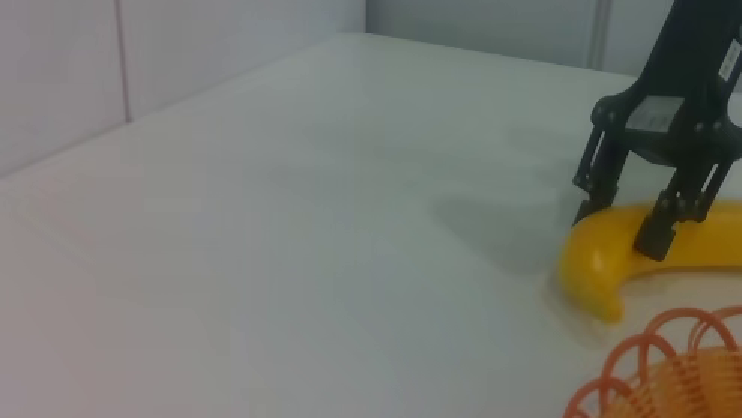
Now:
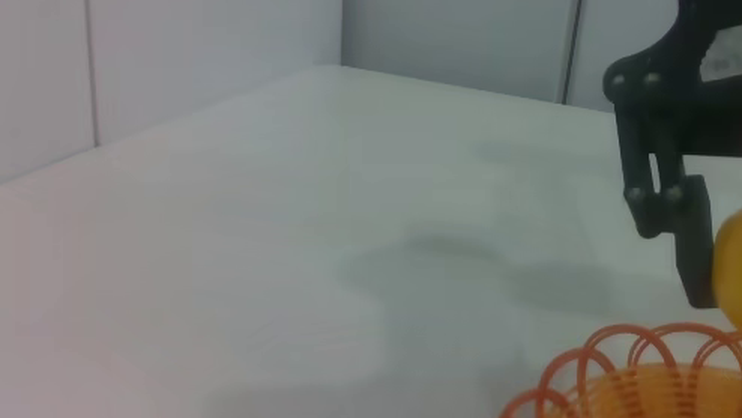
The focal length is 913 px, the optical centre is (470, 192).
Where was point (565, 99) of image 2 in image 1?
[594, 64]
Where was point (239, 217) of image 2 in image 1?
[275, 194]
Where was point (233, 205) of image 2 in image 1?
[268, 182]
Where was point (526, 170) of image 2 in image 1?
[561, 140]
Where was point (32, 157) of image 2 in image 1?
[63, 135]
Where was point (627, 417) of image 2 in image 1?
[689, 403]
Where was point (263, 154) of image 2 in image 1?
[294, 128]
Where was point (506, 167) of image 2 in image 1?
[541, 138]
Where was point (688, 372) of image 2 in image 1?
out of view
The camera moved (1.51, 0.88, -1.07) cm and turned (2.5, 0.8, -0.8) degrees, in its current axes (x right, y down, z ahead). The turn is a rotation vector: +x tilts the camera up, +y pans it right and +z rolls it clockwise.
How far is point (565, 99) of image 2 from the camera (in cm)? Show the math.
Same point in image 1: (594, 64)
Lens distortion: small
Corrected for the turn = (594, 64) rotated by (-2.5, -0.8, 0.8) degrees = (582, 106)
Disparity in x = 582 − 565 = 17 px
Pixels from centre = 582 − 470 = 112 px
Depth = (focal length × move right − pixels from centre × move ahead) / disparity = (913 × 1.51 − 112 × (-1.07)) / 17 = (1378.63 − (-119.84)) / 17 = 1498.47 / 17 = 88.1 cm
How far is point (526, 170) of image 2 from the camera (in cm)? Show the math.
Same point in image 1: (561, 140)
Lens distortion: small
Corrected for the turn = (561, 140) rotated by (-2.5, -0.8, 0.8) degrees = (548, 181)
Disparity in x = 548 − 526 = 22 px
Pixels from centre = 548 − 470 = 78 px
Depth = (focal length × move right − pixels from centre × move ahead) / disparity = (913 × 1.51 − 78 × (-1.07)) / 22 = (1378.63 − (-83.46)) / 22 = 1462.09 / 22 = 66.5 cm
